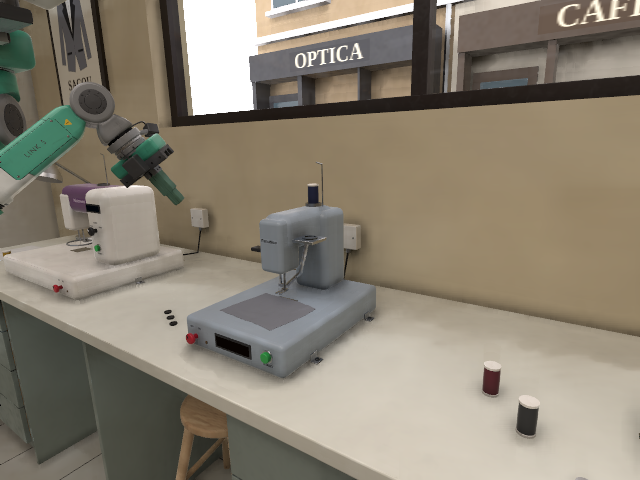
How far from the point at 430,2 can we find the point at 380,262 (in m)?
0.78

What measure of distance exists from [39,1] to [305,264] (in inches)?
31.42

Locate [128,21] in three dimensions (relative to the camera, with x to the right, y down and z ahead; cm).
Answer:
(-85.9, -98.0, 178.2)

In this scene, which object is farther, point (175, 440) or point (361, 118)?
point (175, 440)

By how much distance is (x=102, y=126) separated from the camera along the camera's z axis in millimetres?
726

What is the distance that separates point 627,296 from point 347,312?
0.67 metres

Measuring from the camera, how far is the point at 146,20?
5.621ft

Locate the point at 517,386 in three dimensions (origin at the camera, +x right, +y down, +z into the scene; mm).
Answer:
(379, 281, 762)

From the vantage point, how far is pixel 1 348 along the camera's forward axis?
1539 mm

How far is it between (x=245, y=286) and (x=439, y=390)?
0.77m

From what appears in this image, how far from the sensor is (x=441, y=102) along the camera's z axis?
1.17 metres

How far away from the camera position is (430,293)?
1.24 meters

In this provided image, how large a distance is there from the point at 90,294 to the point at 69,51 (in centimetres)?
150.9

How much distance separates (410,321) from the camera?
1050mm

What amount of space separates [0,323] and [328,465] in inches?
57.86

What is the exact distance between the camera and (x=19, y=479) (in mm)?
1567

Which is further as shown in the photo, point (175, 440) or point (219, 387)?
point (175, 440)

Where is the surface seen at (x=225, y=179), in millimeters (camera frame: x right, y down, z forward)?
(-390, -250, 1640)

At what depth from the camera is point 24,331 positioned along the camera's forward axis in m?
1.54

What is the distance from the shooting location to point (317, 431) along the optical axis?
0.65 meters

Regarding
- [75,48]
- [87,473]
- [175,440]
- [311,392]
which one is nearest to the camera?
[311,392]

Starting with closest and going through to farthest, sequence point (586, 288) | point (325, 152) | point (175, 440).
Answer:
point (586, 288) < point (325, 152) < point (175, 440)
